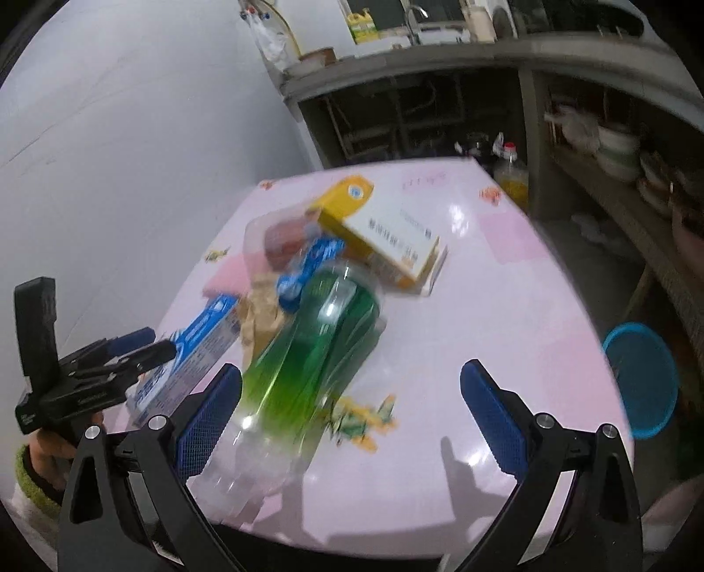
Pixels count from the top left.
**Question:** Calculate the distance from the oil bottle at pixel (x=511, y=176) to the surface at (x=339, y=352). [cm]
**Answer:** 106.9cm

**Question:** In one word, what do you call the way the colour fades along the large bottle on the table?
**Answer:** Gradient

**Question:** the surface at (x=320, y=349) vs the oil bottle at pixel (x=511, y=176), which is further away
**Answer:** the oil bottle at pixel (x=511, y=176)

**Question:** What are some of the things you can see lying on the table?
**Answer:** A green bottle, a yellow and white box, a blue and white box, a shiny blue item

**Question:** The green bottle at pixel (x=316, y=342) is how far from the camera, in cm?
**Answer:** 19.3cm

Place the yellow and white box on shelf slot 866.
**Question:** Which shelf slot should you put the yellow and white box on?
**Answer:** It should go on shelf slot 866.

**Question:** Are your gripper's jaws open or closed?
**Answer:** Open, holding nothing

